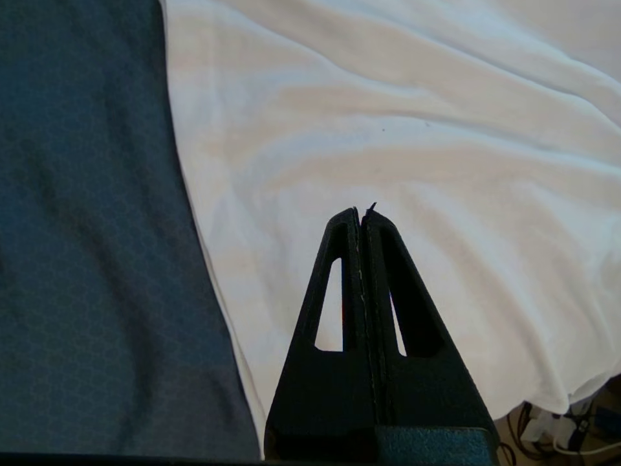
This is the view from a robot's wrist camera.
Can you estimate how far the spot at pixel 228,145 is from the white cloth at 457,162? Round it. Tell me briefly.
Somewhere around 18 centimeters.
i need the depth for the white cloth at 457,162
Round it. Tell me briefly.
Depth: 33 centimeters.
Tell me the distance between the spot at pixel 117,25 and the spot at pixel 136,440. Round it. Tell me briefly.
Close to 22 centimeters.
